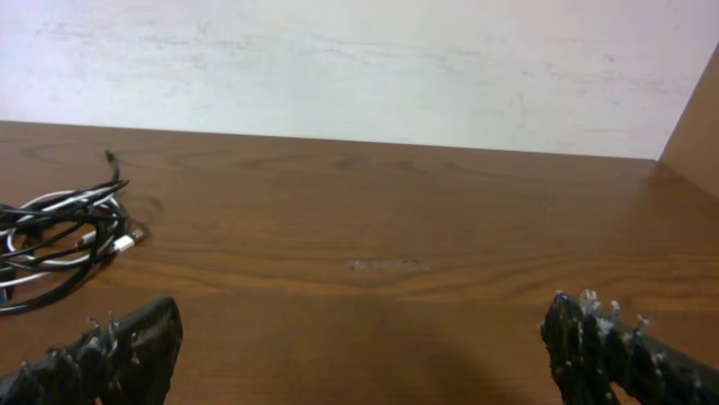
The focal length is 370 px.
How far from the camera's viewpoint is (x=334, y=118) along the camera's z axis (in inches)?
22.50

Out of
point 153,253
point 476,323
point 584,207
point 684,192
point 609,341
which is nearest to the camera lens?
point 609,341

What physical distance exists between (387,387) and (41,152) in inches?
23.40

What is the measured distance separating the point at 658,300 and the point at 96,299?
51.3 centimetres

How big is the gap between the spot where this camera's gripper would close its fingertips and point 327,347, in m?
0.204

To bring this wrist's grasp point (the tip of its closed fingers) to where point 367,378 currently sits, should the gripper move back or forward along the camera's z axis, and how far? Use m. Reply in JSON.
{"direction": "forward", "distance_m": 0.167}

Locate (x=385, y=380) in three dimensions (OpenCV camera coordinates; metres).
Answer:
(0.021, 0.129, 0.261)

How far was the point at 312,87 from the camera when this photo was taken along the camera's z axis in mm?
547

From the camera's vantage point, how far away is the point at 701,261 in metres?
0.402

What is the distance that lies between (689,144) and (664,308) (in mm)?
398

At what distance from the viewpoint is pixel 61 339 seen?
27.4cm

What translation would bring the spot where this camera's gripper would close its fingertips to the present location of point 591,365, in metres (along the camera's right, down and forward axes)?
(0.051, 0.000, -0.017)

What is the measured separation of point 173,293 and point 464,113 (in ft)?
1.526

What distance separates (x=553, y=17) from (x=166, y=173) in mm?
573

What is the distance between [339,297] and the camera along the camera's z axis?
32.8 cm

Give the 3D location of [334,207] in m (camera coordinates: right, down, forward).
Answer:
(-0.027, 0.008, 0.454)

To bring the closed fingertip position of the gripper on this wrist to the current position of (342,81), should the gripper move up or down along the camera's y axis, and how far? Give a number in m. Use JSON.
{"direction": "up", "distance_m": 0.213}

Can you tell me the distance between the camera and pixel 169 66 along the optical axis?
0.537 metres

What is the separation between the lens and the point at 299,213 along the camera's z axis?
0.437 meters

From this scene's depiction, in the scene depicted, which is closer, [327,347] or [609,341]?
[609,341]

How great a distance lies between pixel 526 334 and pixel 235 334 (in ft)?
0.782

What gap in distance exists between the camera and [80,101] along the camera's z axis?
0.568 m

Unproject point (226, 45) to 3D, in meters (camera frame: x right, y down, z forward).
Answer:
(-0.186, -0.223, 0.520)

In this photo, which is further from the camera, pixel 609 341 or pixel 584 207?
pixel 584 207

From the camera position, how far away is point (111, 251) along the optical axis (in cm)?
34.5

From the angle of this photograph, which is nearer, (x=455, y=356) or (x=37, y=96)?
(x=455, y=356)

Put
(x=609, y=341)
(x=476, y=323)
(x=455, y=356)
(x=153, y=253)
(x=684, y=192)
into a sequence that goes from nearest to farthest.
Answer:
(x=609, y=341)
(x=455, y=356)
(x=476, y=323)
(x=153, y=253)
(x=684, y=192)
